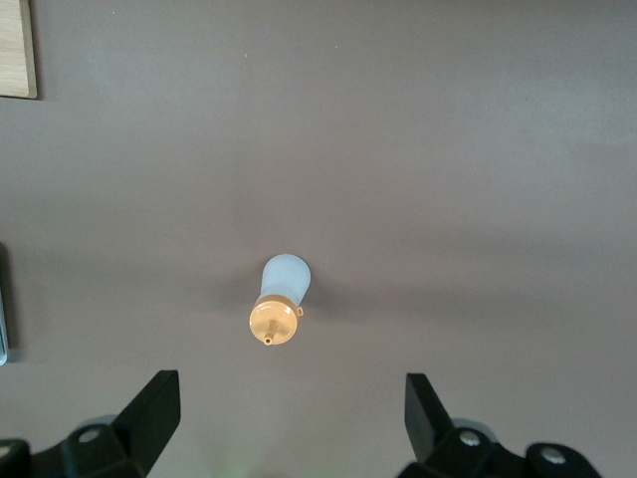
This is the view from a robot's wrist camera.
Which of the sauce at pixel (280, 300) and the spot at pixel (14, 268) is at the front, depth-wise?
Answer:
the sauce at pixel (280, 300)
Need to know the nearer one: the spot at pixel (79, 245) or the spot at pixel (283, 335).
Answer:
the spot at pixel (283, 335)
what depth is the spot at pixel (562, 403) at
Roughly is fine. Say it as you would aloud.
Answer:
sixty-two centimetres
As seen in the photo, which lies farther from the camera: the spot at pixel (289, 88) or the spot at pixel (282, 408)?
Answer:
the spot at pixel (282, 408)
please estimate depth for the spot at pixel (23, 314)
Roughly is fine. Say it as you would aloud.
Answer:
sixty centimetres
